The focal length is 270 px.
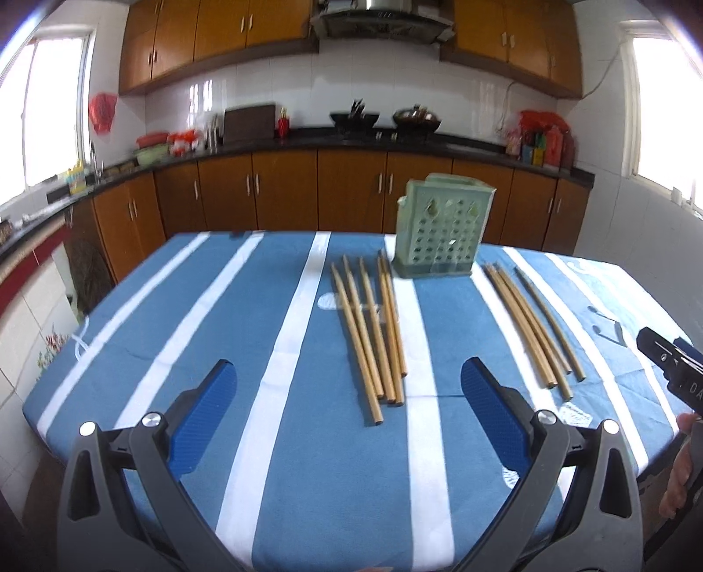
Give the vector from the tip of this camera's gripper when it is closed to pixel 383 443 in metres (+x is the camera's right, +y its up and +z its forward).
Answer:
(0.026, -0.087, 0.054)

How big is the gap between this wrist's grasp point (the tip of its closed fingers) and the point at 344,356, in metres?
0.137

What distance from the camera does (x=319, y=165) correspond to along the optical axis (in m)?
1.374

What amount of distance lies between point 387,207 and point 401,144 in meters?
0.377

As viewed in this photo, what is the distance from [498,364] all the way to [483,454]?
110mm

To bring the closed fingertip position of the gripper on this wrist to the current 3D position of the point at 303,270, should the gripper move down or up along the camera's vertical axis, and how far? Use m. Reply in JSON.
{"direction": "up", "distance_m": 0.060}

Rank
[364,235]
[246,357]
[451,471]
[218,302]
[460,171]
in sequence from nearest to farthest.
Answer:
[451,471] → [246,357] → [218,302] → [364,235] → [460,171]

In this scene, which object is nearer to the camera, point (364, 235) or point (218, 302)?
point (218, 302)

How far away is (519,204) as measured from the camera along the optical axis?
142.0cm

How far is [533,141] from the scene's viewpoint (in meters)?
1.532

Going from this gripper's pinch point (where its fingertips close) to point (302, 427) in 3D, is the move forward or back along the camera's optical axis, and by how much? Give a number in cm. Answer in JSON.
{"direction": "forward", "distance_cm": 6.4}

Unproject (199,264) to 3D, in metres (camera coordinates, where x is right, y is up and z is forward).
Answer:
(-0.261, 0.039, 0.412)

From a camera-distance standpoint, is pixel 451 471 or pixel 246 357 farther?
pixel 246 357

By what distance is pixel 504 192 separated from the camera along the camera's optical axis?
1.394 m

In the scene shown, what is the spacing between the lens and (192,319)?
0.964ft

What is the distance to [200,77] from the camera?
1.441 metres

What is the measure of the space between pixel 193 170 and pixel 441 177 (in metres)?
1.596

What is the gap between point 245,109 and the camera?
5.215ft

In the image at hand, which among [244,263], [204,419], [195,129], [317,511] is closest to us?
[204,419]

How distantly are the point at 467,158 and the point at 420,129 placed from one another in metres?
0.357

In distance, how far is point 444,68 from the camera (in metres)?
1.425

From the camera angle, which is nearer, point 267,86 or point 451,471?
point 451,471

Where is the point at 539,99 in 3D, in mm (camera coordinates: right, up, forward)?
(1586, 1574, 1422)

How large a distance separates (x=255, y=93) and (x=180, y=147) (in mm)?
716

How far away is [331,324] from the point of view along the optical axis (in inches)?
12.01

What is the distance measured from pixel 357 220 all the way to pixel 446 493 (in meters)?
1.505

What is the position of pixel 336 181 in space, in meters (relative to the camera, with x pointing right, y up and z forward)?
(-0.081, 0.591, 1.423)
